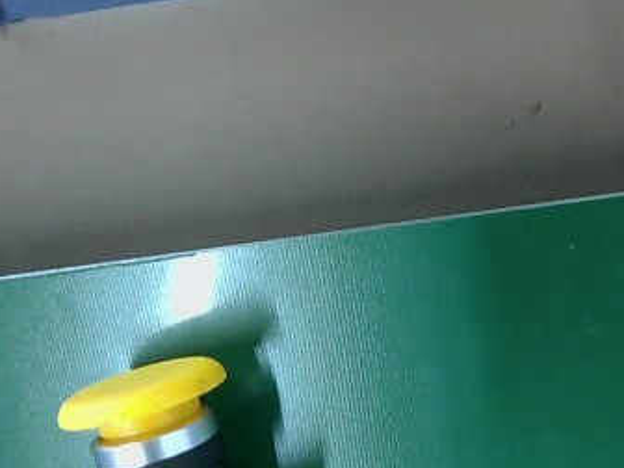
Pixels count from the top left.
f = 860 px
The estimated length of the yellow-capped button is 1.6 in.
